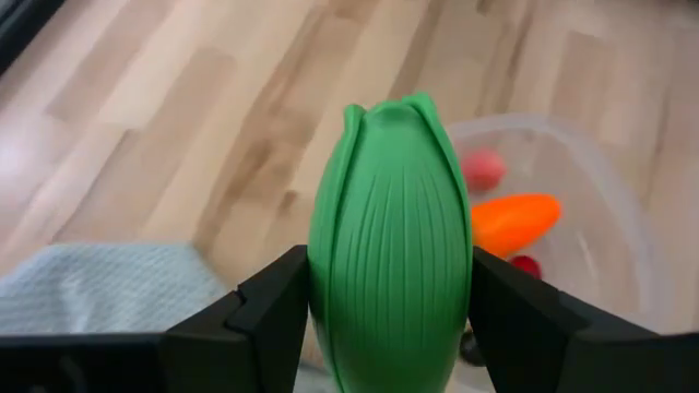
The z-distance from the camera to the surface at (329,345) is 9.6 centimetres.
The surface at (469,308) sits 9.4 centimetres from the camera.
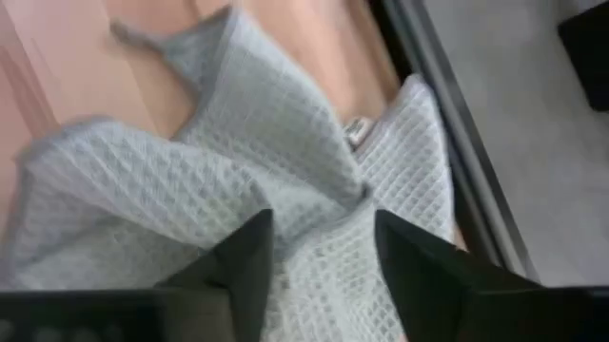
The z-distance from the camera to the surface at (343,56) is 23.6 centimetres.
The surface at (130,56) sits 16.0 centimetres from the camera.
